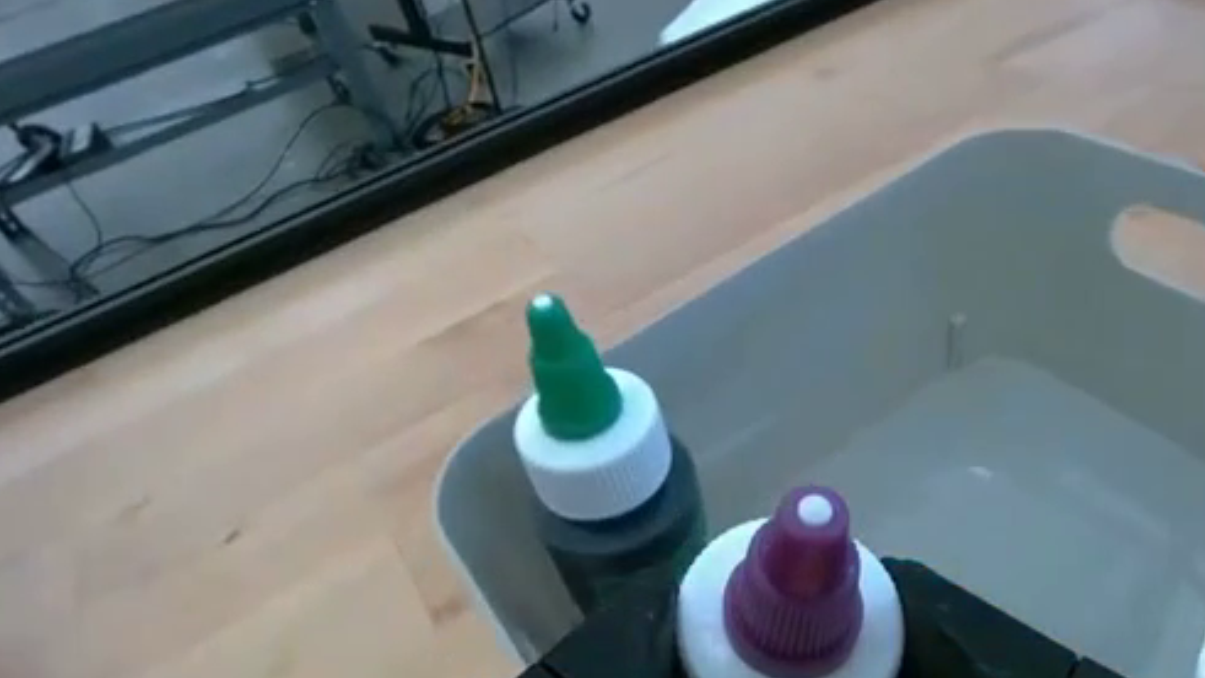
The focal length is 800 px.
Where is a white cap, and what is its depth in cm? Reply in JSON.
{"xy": [597, 475], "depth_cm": 13.6}
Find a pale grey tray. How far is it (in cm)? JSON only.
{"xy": [1169, 470], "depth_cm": 22.9}
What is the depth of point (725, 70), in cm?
47.5
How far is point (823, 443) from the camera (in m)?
0.248
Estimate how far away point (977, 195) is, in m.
0.224
